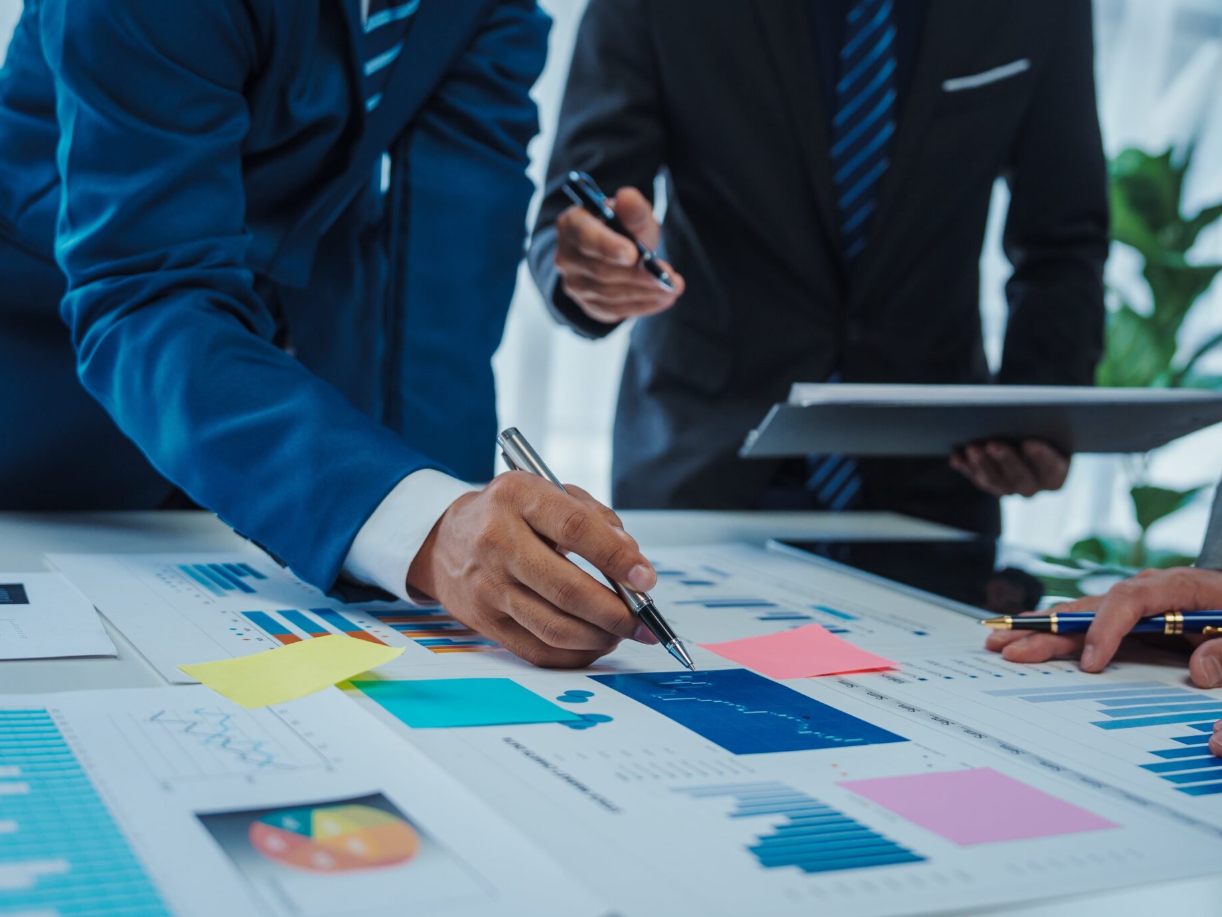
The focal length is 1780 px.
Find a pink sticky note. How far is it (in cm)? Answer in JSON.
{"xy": [976, 806], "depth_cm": 59.6}
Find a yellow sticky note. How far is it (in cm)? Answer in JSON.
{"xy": [290, 670], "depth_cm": 68.2}
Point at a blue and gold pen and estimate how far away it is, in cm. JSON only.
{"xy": [1153, 623], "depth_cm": 79.7}
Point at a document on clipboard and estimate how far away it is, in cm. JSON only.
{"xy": [981, 418], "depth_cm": 111.5}
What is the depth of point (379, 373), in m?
1.12
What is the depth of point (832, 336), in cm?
133.8
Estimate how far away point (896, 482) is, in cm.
137.8
